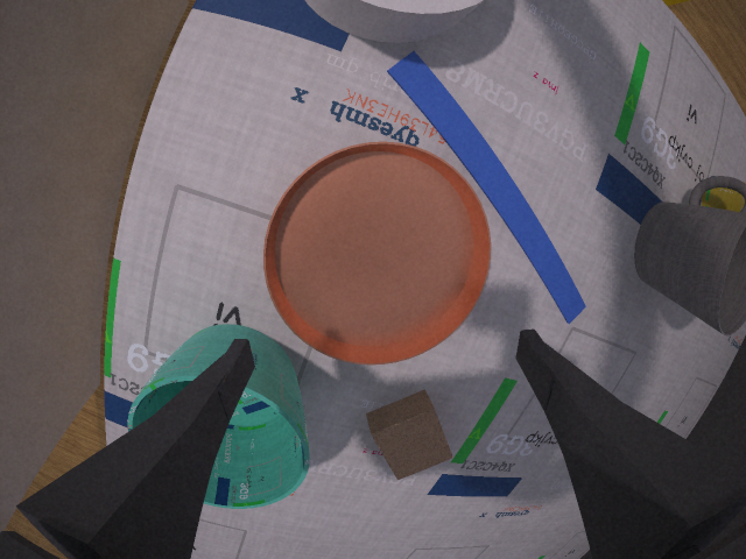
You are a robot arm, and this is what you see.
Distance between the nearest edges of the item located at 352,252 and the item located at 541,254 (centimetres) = 1.3 centimeters
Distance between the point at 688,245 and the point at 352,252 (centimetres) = 23.9 centimeters
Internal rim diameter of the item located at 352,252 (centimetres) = 12.8 centimeters
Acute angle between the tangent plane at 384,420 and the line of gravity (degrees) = 0 degrees
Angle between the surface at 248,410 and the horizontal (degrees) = 0 degrees
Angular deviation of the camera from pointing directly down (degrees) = 21 degrees
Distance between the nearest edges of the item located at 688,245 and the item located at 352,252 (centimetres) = 15.3 centimeters
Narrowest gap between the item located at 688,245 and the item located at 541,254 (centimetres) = 6.4 centimeters
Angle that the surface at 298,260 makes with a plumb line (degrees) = 90 degrees
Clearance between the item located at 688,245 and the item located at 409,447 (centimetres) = 20.5 centimeters
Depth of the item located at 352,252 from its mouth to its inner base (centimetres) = 1.5 centimeters
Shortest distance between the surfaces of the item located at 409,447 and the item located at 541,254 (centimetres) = 11.6 centimeters
